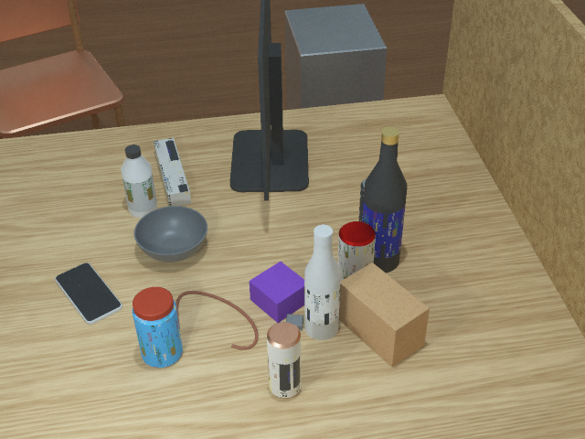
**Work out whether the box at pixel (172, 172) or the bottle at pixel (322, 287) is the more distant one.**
My answer is the box.

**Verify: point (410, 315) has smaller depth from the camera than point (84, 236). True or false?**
True

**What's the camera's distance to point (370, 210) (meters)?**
Close to 1.44 metres.

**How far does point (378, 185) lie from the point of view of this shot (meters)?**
Depth: 1.40 metres.

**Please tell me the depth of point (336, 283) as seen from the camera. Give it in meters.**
1.32 metres.

